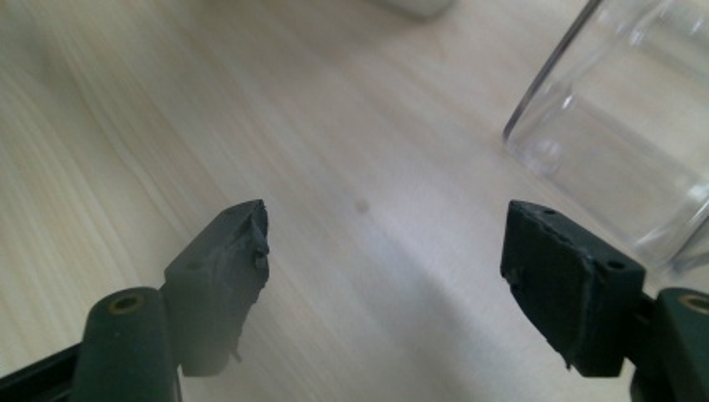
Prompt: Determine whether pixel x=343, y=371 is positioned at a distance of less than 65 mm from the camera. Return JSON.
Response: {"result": false}

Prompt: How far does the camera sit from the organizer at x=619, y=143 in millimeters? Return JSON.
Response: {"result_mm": 176}

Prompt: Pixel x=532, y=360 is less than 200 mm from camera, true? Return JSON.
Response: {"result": true}

